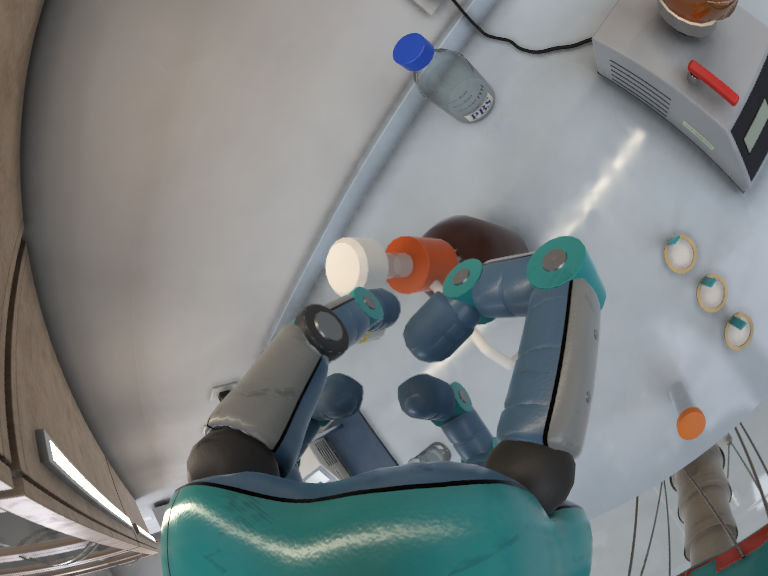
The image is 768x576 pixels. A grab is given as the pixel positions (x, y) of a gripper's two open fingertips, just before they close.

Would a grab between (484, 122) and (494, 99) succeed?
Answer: No

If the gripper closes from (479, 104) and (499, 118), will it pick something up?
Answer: Yes

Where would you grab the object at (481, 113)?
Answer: [[470, 132], [501, 92]]

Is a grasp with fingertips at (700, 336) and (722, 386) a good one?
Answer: No

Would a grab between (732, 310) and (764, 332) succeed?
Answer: Yes

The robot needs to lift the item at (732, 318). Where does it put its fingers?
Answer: [[733, 334], [737, 308]]

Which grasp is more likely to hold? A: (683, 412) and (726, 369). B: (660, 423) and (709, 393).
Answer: B

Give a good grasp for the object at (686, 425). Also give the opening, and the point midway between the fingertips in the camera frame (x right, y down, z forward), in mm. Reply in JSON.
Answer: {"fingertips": [[667, 425], [706, 402]], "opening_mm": 56, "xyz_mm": [348, 145, 230]}

